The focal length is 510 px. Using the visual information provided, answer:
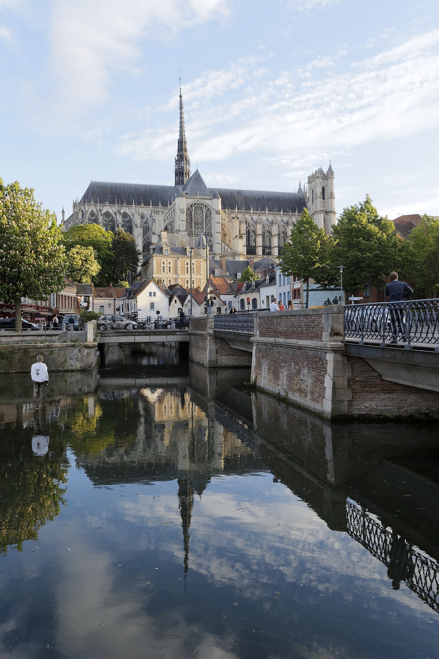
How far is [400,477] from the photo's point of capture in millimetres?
10547

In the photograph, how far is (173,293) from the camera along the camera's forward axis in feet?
250

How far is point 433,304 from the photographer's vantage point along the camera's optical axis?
10.7m

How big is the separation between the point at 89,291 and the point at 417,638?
178 ft

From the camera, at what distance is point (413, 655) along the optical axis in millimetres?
5105

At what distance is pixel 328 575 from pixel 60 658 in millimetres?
3464

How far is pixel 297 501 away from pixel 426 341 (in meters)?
4.56

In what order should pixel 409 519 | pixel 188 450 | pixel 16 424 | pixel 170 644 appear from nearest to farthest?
1. pixel 170 644
2. pixel 409 519
3. pixel 188 450
4. pixel 16 424

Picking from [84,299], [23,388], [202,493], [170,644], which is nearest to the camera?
[170,644]

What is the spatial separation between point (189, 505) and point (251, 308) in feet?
203

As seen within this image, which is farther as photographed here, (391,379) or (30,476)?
(391,379)

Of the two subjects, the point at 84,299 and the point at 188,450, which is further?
the point at 84,299

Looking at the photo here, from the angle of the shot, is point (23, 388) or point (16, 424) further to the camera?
point (23, 388)

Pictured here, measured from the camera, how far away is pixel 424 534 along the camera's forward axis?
7797 millimetres

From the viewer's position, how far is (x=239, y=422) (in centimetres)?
1720

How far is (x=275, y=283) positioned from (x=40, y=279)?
109ft

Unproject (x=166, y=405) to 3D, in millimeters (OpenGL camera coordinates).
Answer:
(-2177, -3130, -20844)

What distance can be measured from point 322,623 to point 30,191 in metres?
35.1

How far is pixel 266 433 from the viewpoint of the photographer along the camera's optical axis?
15.2 metres

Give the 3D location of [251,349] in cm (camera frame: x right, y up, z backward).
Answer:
(184, -117, -2952)

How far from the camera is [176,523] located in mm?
8406

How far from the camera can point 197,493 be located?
10.0m

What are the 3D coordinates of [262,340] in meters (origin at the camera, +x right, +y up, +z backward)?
(1.94, -0.49, -22.73)
